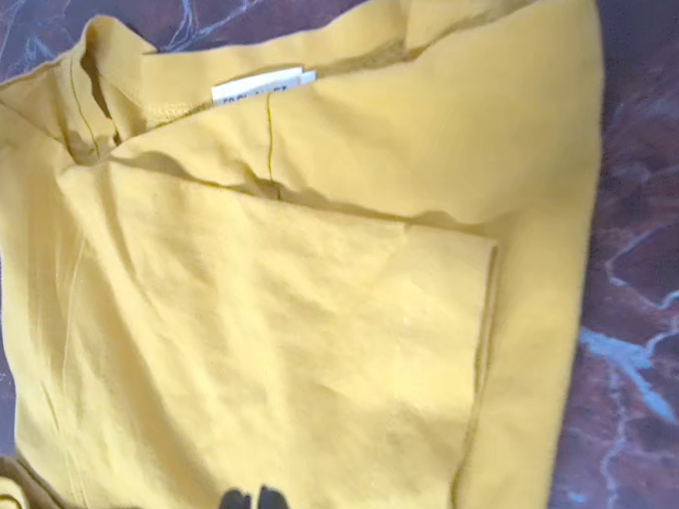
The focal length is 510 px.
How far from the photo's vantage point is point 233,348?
18.4 centimetres

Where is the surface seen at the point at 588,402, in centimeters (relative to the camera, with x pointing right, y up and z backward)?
(6.2, -3.5, -15.1)

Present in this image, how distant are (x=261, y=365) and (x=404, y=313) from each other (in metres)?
0.054

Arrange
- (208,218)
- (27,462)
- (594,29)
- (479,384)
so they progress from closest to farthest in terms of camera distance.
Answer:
1. (594,29)
2. (479,384)
3. (208,218)
4. (27,462)

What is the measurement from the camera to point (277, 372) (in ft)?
0.575

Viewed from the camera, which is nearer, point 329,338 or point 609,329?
point 609,329

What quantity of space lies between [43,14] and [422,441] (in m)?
0.261

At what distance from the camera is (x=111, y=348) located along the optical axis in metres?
0.200

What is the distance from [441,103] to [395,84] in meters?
0.015

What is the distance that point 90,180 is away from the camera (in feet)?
0.670

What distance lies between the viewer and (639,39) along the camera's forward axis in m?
0.140

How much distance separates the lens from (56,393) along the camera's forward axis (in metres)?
0.203

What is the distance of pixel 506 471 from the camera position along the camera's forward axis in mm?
149

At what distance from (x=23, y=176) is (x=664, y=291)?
0.783 ft

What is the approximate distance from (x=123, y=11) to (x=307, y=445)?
7.47 inches

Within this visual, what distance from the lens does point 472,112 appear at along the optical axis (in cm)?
14.3

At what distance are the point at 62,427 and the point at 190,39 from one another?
0.161m

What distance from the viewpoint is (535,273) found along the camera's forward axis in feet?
0.477

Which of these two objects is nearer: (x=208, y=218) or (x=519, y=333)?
(x=519, y=333)

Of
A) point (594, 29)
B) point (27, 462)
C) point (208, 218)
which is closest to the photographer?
point (594, 29)

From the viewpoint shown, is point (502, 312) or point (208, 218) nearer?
point (502, 312)

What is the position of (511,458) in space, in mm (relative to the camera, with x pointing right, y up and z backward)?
(43, -49, -149)

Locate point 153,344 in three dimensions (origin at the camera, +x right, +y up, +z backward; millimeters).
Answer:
(-75, -34, -197)
